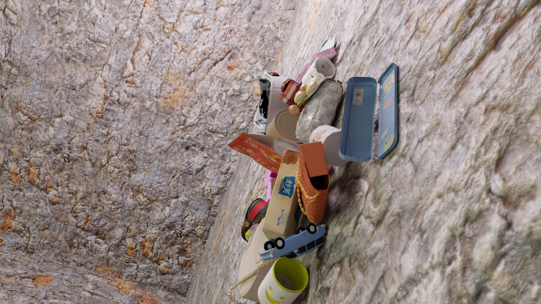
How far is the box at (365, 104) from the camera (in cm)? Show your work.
Opposite edges: (368, 77), (366, 162)
Real size: about 16.2 cm
Apparent size = sqrt((368 - 366)^2 + (162 - 77)^2) = 85 px
Focal length: about 390 px
Depth = focal length * real size / apparent size = 390 * 16.2 / 85 = 74.3 cm
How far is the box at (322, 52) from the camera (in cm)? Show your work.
Opposite edges: (335, 35), (295, 81)
Real size: about 21.0 cm
Apparent size = sqrt((335 - 295)^2 + (81 - 35)^2) = 61 px
Depth = focal length * real size / apparent size = 390 * 21.0 / 61 = 134.3 cm
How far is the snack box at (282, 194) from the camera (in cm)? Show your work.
Opposite edges: (298, 152), (273, 239)
Real size: about 22.2 cm
Apparent size = sqrt((298 - 273)^2 + (239 - 152)^2) = 91 px
Depth = focal length * real size / apparent size = 390 * 22.2 / 91 = 95.1 cm
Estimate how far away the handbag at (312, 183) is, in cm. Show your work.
Opposite edges: (311, 142), (317, 225)
Real size: about 17.2 cm
Apparent size = sqrt((317 - 311)^2 + (225 - 142)^2) = 83 px
Depth = focal length * real size / apparent size = 390 * 17.2 / 83 = 80.8 cm
